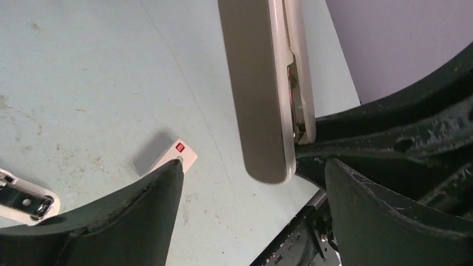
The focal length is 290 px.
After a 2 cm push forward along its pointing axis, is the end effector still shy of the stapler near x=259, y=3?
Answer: Yes
